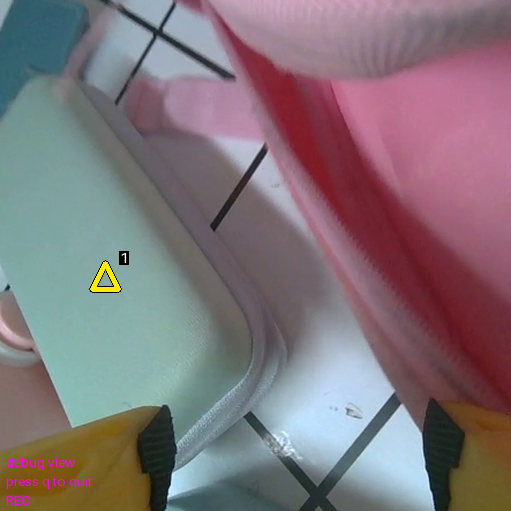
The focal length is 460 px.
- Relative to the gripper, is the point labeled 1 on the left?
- yes
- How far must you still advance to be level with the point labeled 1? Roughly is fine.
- about 0.06 m
